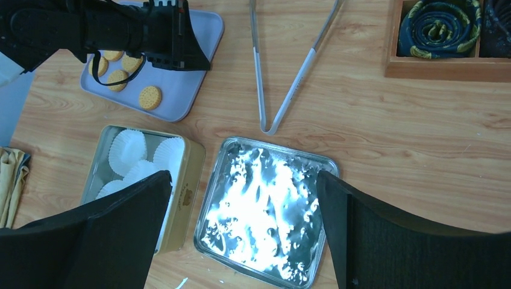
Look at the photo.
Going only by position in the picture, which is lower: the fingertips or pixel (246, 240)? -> Pixel (246, 240).
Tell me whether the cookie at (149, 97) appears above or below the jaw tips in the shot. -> Above.
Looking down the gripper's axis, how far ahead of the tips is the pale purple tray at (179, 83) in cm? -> 31.6 centimeters.
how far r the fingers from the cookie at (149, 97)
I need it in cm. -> 41.6 centimeters.
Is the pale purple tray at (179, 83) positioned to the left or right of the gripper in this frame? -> Left.
